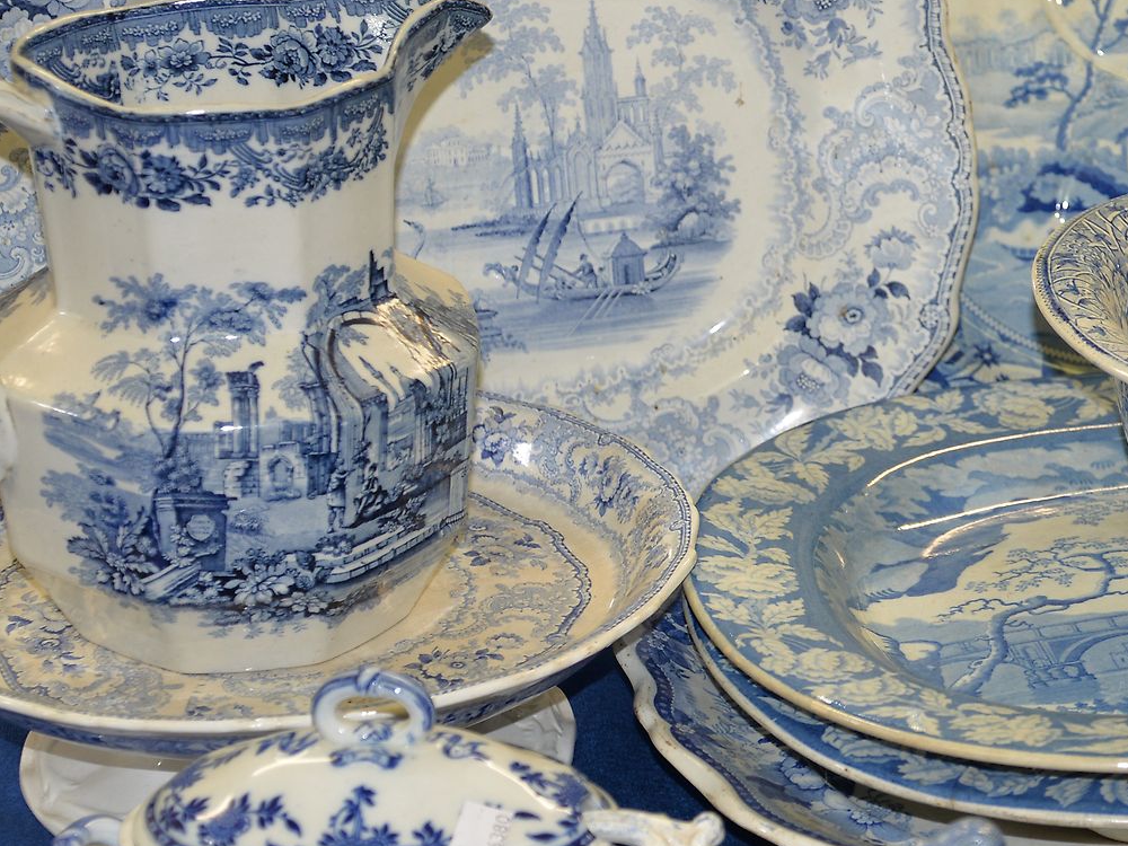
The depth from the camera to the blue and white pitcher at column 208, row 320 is 125 cm.
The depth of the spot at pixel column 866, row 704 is 128 cm.
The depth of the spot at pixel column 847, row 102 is 152 cm.
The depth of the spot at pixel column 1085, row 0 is 159 cm.
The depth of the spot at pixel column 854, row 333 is 154 cm.
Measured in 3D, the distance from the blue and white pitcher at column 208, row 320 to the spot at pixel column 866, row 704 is 27 cm.
